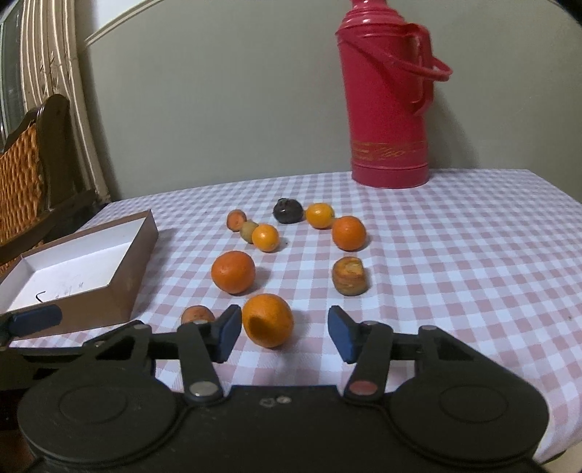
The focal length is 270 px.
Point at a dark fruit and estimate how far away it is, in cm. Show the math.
Position in the image: (288, 210)
Endpoints: (288, 198), (288, 224)
Apparent size = 224 − 198 = 26 px
Real size ≈ 3.6 cm
Depth = focal length × real size ÷ apparent size = 270 × 3.6 ÷ 26 = 37.4 cm
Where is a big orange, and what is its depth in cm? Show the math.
Position in the image: (233, 272)
Endpoints: (213, 262), (254, 282)
Apparent size = √((254 − 213)² + (282 − 262)²) = 46 px
Real size ≈ 4.2 cm
Depth = focal length × real size ÷ apparent size = 270 × 4.2 ÷ 46 = 24.7 cm
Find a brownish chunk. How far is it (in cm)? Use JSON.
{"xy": [350, 275], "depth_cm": 21.9}
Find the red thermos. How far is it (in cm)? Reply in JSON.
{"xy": [387, 95], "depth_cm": 35.7}
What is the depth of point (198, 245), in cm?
35.7
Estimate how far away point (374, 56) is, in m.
0.312
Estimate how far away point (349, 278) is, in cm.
21.9
